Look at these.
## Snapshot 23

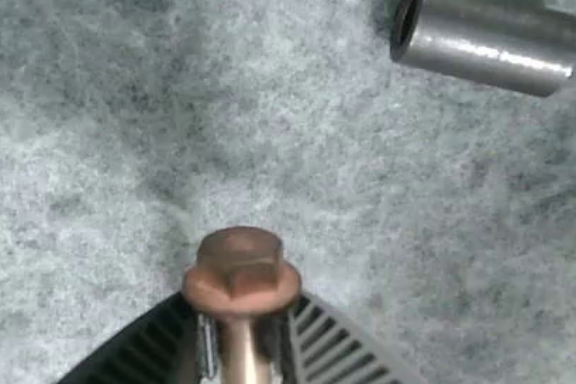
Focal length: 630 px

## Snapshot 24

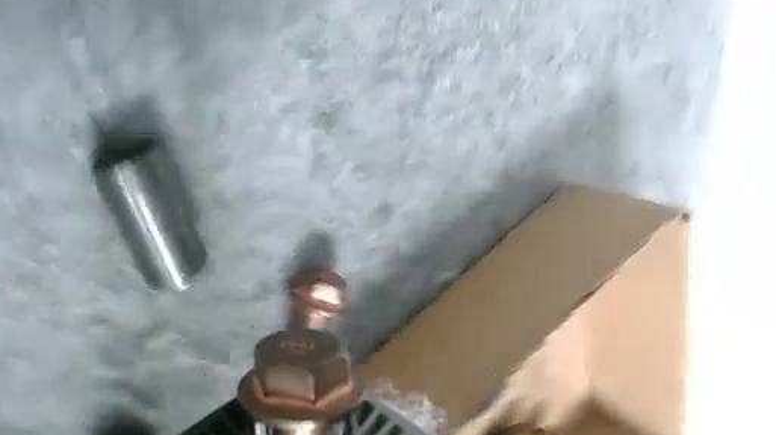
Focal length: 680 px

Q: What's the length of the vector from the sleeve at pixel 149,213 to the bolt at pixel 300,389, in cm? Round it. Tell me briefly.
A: ~8 centimetres
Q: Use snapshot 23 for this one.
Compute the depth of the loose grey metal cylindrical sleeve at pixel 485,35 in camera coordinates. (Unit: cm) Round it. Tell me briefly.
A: About 13 centimetres from the camera.
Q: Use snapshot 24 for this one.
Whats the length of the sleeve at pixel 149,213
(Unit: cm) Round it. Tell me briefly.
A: Roughly 5 centimetres.
